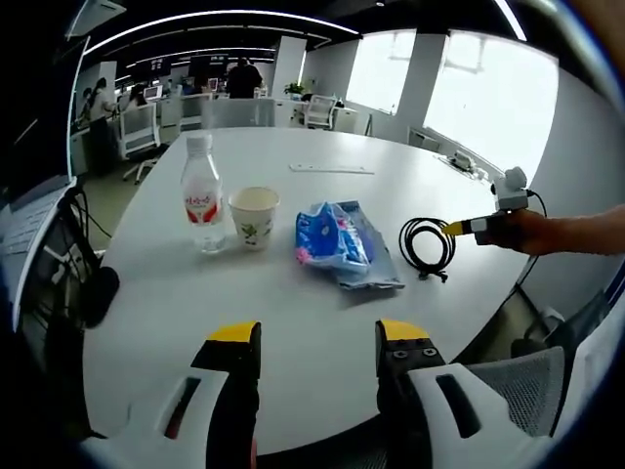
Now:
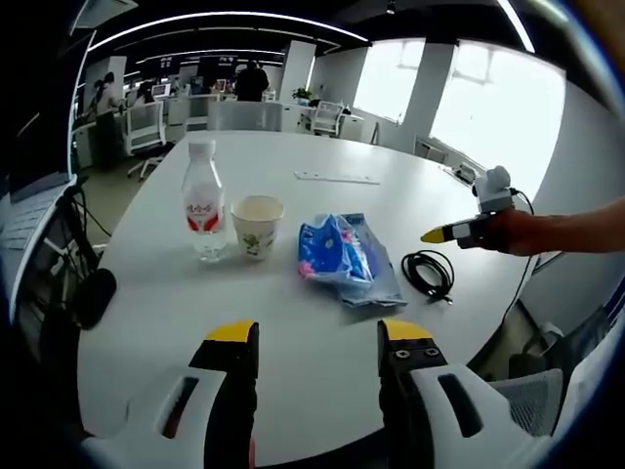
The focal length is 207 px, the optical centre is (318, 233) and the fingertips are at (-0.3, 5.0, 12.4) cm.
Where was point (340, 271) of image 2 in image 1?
[336, 255]
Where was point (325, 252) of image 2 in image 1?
[322, 239]
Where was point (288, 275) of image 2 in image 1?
[286, 261]
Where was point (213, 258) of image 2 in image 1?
[213, 250]
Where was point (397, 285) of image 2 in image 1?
[394, 269]
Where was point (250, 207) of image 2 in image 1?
[247, 198]
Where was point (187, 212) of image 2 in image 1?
[186, 204]
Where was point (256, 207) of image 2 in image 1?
[252, 197]
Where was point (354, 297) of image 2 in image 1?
[352, 280]
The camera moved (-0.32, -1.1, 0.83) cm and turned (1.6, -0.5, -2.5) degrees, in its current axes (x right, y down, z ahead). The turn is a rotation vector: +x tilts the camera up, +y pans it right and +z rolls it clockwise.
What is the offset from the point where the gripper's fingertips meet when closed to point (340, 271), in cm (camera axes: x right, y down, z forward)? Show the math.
In image 1: (336, 255)
Lens distortion: small
Corrected for the turn = (336, 255) rotated by (-1.6, 0.5, 2.5) degrees = (337, 262)
Shift in y = 262 - 271 = -9 px, too small to triangulate
Depth ≈ 25.6 cm
Right of the camera ≈ 2.7 cm
Down from the camera ≈ 4.9 cm
From the fingertips = (right, down, depth) - fingertips = (2.7, 4.9, 25.6) - (-0.3, 5.0, 12.4) = (3.0, -0.1, 13.2) cm
Would closing now pinch that exact spot? no
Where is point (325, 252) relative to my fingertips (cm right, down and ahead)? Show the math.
In image 1: (322, 239)
Lens distortion: small
Corrected for the turn = (322, 239) rotated by (-1.6, 0.5, 2.5) degrees = (323, 245)
Shift in y = 245 - 252 = -7 px, too small to triangulate
Depth ≈ 31.4 cm
Right of the camera = (x - centre x) × depth / focal length = (325 - 318) × 31.4 / 207 = 1.1 cm
Down from the camera = (y - centre y) × depth / focal length = (252 - 233) × 31.4 / 207 = 2.9 cm
From the fingertips = (right, down, depth) - fingertips = (1.1, 2.9, 31.4) - (-0.3, 5.0, 12.4) = (1.4, -2.1, 19.0) cm
Would closing now pinch that exact spot? no
